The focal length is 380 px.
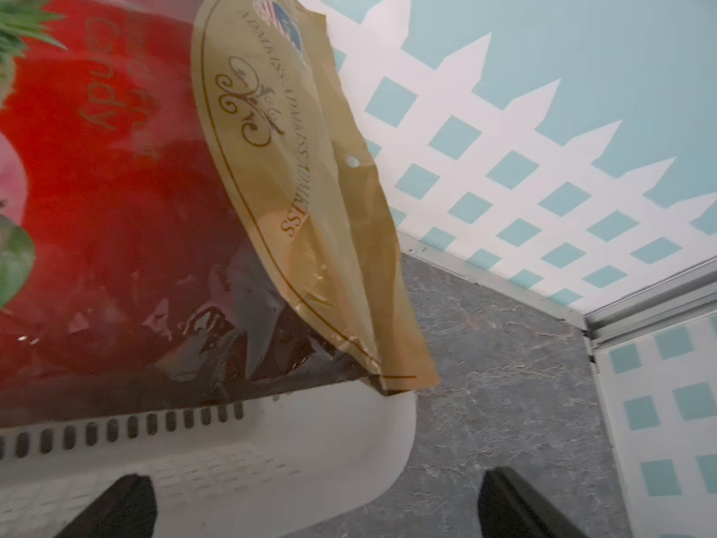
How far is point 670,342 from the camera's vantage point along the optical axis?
448 mm

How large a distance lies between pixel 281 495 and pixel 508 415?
0.842 ft

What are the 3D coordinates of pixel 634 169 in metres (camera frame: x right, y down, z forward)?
(0.222, -0.074, 0.343)

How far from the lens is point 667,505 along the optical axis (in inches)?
15.78

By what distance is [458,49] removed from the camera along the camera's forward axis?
277 mm

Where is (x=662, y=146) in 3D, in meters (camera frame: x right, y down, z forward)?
(0.231, -0.086, 0.326)

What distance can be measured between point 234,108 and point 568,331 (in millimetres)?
414

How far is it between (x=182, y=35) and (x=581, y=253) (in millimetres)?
411

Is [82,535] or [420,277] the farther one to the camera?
[420,277]

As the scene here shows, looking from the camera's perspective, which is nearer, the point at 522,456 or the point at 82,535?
the point at 82,535

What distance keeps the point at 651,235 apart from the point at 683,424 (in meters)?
0.180

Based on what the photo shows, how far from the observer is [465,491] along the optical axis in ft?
0.910

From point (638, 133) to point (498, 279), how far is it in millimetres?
174

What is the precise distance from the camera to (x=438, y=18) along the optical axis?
263 millimetres

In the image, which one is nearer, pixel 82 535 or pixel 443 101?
pixel 82 535

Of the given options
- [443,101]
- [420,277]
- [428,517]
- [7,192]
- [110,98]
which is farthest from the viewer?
[420,277]

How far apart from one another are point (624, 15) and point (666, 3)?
0.067ft

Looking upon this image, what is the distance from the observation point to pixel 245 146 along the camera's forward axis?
0.138 metres

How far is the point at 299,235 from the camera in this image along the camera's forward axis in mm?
142

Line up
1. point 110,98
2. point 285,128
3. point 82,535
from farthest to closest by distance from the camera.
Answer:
point 285,128 → point 110,98 → point 82,535

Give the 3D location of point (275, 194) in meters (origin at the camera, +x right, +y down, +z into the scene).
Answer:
(-0.032, -0.026, 0.140)

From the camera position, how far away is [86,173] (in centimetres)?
11.0

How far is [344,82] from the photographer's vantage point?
296 millimetres
